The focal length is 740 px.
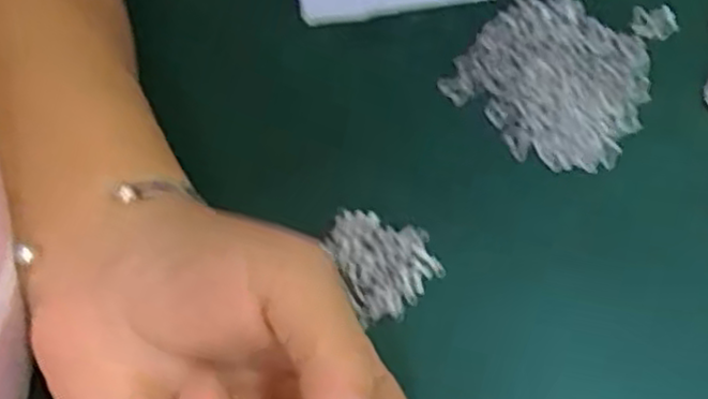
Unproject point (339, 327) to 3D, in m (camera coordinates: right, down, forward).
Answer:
(-0.003, 0.032, 0.191)

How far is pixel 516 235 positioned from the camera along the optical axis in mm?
281

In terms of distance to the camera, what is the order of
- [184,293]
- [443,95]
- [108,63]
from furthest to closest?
[443,95], [108,63], [184,293]

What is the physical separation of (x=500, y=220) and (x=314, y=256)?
105 millimetres

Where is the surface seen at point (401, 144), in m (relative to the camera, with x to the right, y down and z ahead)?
(0.019, -0.021, 0.293)

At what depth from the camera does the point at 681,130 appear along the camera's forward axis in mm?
277

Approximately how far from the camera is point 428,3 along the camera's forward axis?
0.309 m

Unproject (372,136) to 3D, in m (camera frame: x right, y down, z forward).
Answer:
(0.008, -0.024, 0.296)

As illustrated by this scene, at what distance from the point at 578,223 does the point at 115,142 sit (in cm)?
15.7

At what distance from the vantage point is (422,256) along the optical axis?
0.271m

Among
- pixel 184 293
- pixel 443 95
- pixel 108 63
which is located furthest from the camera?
pixel 443 95

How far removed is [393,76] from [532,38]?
5.6 centimetres

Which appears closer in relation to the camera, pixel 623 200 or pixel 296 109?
pixel 623 200

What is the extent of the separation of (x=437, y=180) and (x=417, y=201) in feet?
0.036

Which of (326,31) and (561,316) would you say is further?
(326,31)

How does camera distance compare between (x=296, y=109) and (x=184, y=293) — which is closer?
(x=184, y=293)

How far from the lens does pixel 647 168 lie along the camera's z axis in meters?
0.273

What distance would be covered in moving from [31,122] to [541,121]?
16.3cm

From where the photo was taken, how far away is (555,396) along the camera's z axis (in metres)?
0.278

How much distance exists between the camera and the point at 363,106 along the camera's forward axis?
0.298 meters

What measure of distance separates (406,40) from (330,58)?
1.20 inches

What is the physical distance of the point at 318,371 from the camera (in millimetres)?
186

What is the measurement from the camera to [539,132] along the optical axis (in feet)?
0.906
